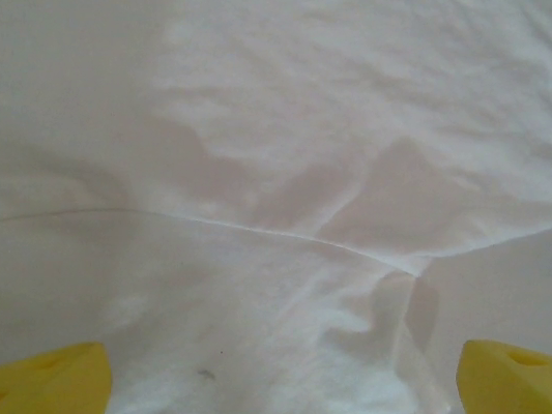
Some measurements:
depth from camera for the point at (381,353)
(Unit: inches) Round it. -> 7 inches
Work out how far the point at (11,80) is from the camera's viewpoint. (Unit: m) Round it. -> 0.13 meters
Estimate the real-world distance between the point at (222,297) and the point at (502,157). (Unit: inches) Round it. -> 8 inches
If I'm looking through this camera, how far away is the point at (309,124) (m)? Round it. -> 0.18 meters
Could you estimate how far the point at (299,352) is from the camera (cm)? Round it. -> 16 centimeters
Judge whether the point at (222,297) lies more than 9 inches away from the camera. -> no
